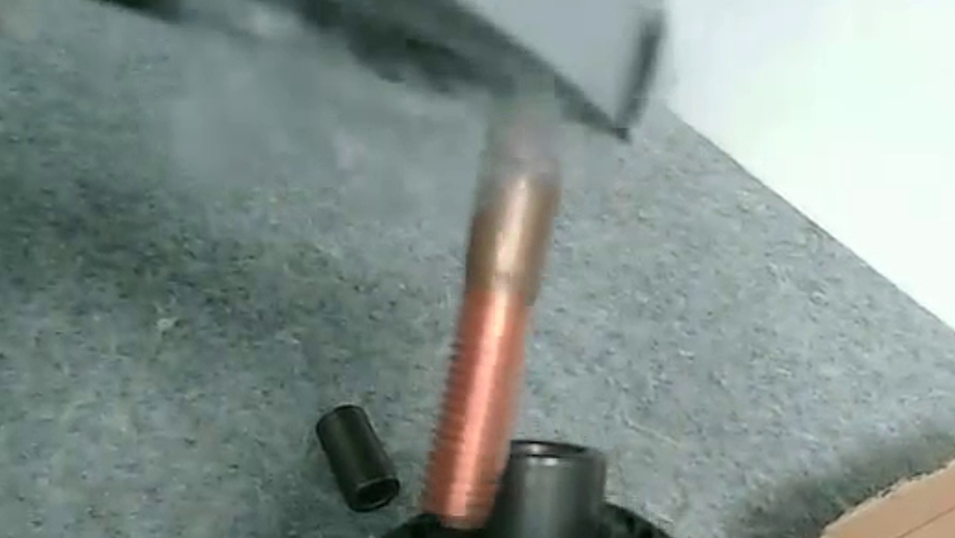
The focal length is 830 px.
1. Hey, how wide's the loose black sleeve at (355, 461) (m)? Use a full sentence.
The estimated width of the loose black sleeve at (355, 461) is 0.02 m.
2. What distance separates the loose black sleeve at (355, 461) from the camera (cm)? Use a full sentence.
In camera coordinates, the loose black sleeve at (355, 461) has a depth of 28 cm.
